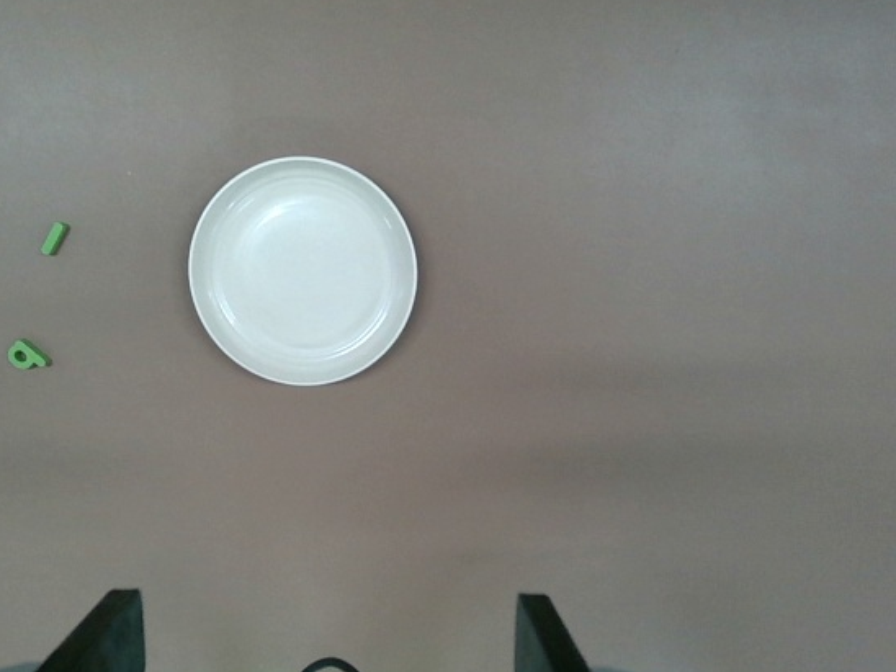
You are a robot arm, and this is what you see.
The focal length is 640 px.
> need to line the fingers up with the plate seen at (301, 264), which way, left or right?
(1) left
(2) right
1
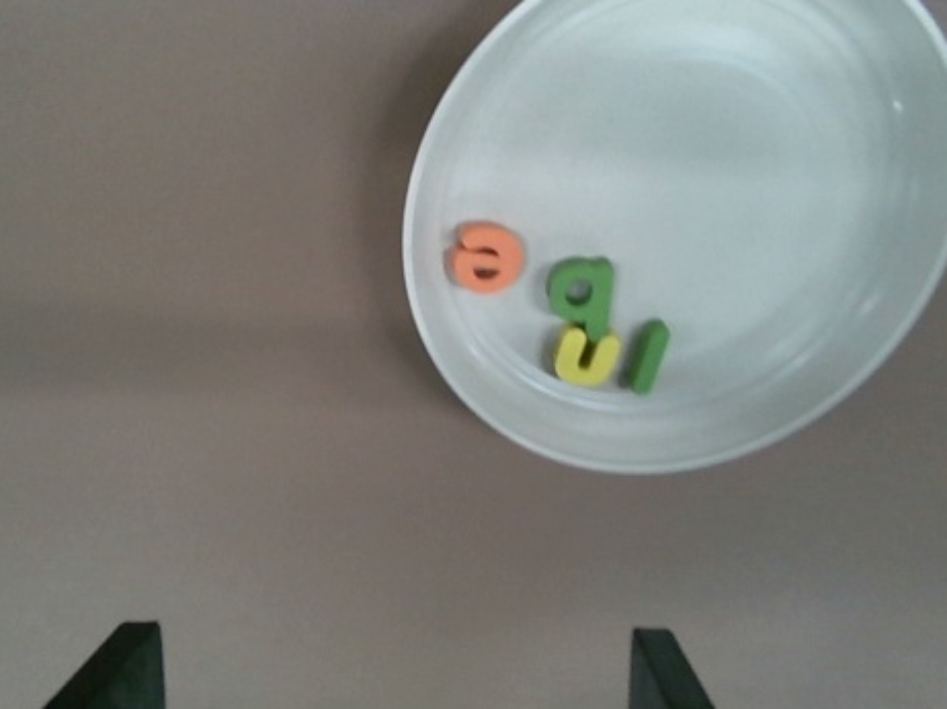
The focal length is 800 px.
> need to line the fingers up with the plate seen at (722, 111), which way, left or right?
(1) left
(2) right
2
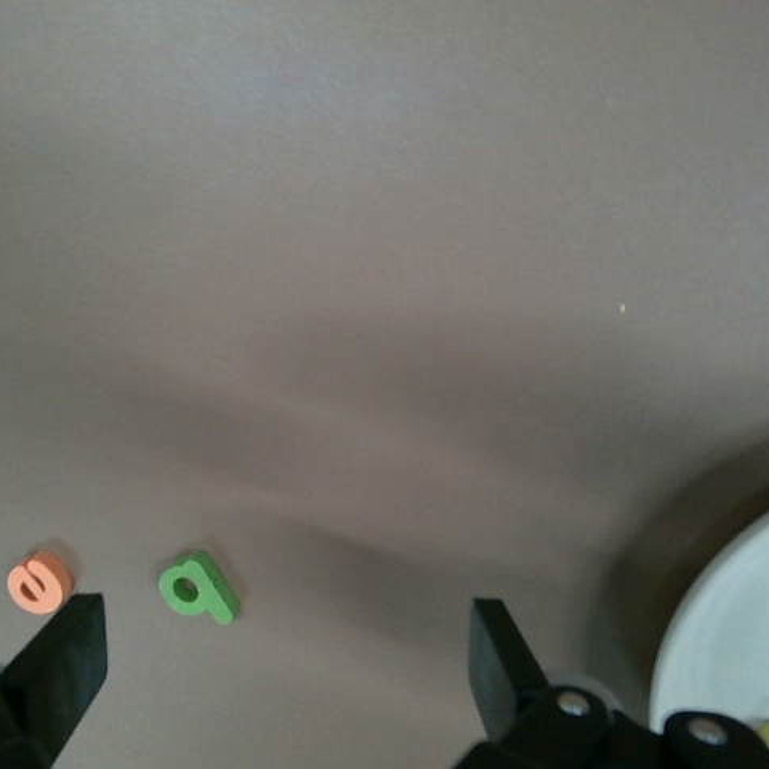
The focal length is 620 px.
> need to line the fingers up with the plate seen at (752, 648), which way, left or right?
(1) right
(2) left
1
